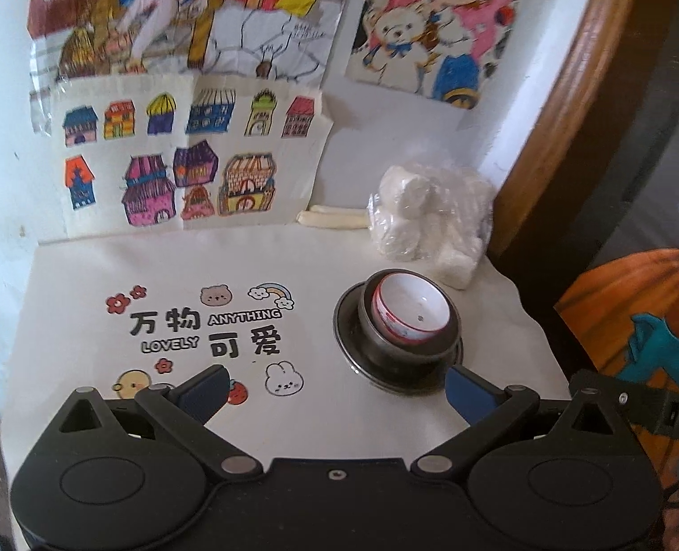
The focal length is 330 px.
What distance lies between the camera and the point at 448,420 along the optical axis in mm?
349

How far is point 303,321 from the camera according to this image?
40.4 centimetres

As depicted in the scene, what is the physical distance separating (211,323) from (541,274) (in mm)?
762

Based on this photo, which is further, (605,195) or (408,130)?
(605,195)

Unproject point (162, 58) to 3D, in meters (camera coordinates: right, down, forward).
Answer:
(-0.199, -0.248, 0.279)

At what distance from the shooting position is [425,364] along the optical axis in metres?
0.35

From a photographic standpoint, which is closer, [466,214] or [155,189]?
[155,189]

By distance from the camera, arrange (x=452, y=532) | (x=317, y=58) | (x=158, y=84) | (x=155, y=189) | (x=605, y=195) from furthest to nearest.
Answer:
1. (x=605, y=195)
2. (x=155, y=189)
3. (x=317, y=58)
4. (x=158, y=84)
5. (x=452, y=532)

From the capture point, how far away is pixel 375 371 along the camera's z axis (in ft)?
1.12

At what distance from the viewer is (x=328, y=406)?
0.33 m

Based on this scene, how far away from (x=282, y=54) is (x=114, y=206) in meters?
0.30

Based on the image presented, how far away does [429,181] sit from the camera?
0.45m

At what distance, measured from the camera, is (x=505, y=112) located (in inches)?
20.55

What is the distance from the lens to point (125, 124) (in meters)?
0.31

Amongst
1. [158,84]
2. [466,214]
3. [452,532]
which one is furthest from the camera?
[466,214]

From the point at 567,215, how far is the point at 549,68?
326 mm

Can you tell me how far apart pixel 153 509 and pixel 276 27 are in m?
0.43

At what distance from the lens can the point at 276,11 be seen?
0.955ft

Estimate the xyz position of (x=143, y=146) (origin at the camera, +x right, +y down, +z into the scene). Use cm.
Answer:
(-24.6, -16.6, 34.7)

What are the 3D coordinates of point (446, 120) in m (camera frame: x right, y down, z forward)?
(0.179, -0.262, 0.500)

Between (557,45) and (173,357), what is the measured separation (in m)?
0.75

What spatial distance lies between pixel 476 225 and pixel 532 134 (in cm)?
22.2

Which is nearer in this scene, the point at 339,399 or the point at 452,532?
the point at 452,532
